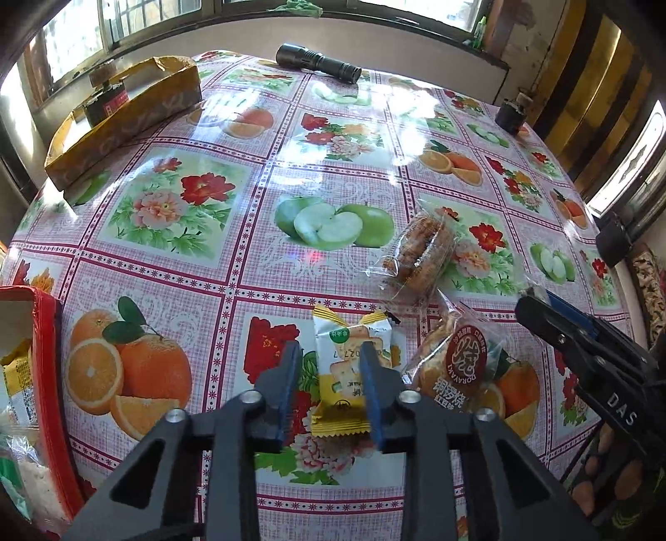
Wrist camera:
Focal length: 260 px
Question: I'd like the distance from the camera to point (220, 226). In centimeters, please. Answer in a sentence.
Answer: I'd estimate 16.1 cm.

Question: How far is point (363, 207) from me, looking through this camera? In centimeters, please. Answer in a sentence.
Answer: That's 19.1 cm.

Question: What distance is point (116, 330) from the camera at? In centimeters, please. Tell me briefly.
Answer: Close to 11.0 cm.

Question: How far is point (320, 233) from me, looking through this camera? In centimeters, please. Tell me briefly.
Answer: Close to 17.5 cm.

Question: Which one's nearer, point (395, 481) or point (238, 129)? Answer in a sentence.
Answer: The closer one is point (395, 481).

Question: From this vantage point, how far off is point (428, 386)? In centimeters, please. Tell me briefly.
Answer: Looks like 11.6 cm.

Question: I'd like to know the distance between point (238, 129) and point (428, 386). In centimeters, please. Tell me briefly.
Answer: About 25.8 cm apart.

